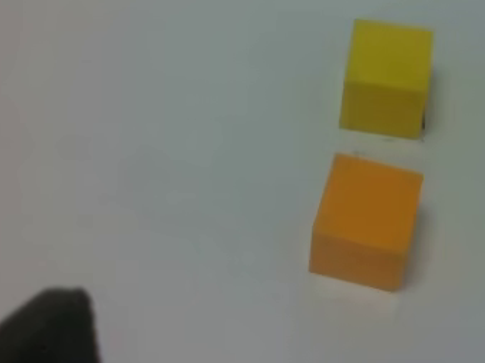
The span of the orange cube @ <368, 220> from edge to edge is 4 cm.
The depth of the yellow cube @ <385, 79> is 41 cm.
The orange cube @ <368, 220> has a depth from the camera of 37 cm.
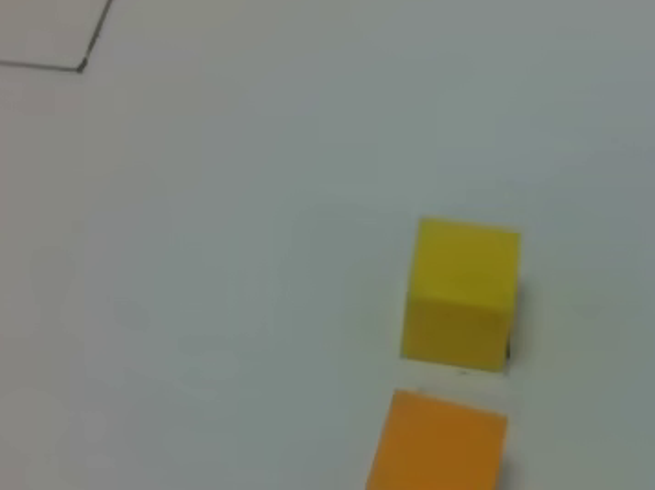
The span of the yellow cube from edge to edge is 4 cm.
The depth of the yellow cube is 41 cm.
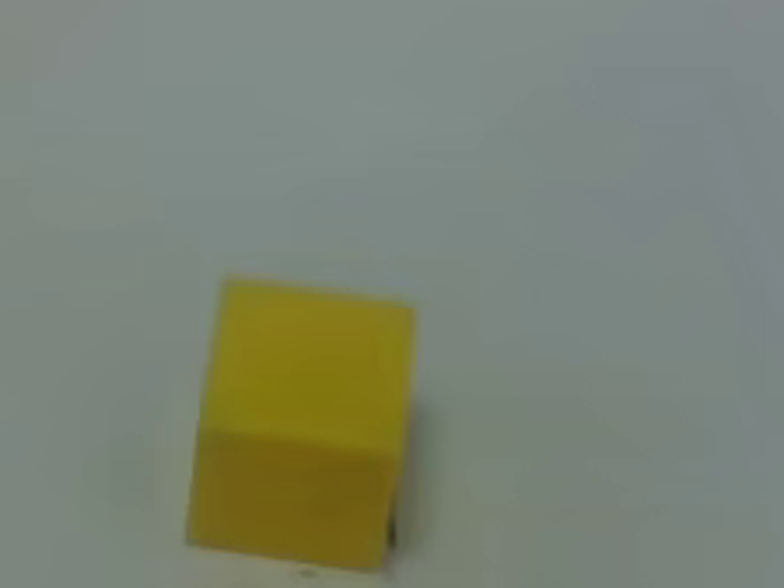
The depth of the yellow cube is 41 cm.
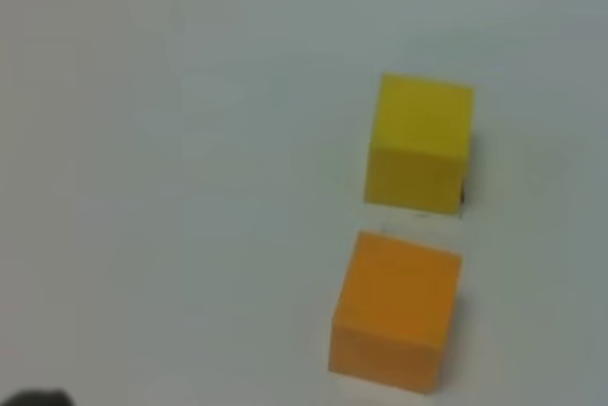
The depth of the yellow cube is 41 cm.
